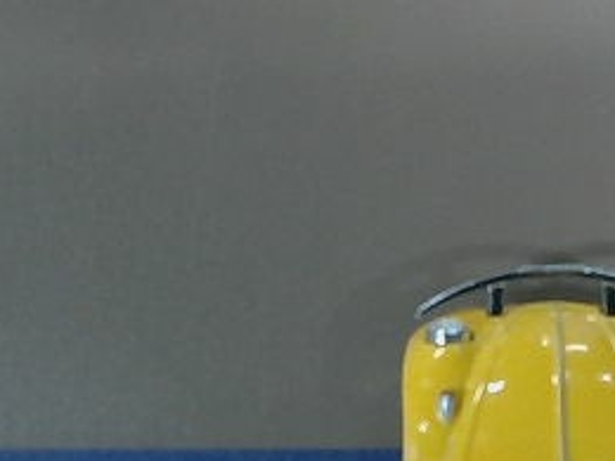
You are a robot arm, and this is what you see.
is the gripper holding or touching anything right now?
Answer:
no gripper is visible in this view, and nothing looks to be held.
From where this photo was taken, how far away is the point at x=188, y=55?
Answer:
Approx. 198 mm.
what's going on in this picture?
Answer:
part of a shiny yellow toy car is in the bottom right corner on a plain grey surface, with a strip of blue along the bottom edge.
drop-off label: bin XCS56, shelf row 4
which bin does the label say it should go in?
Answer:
bin XCS56
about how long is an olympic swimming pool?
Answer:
it's 50 meters long.
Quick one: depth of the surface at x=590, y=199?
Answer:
Approx. 188 mm.
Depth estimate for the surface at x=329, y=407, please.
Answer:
Approx. 189 mm.
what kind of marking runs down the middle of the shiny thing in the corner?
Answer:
a thin straight line
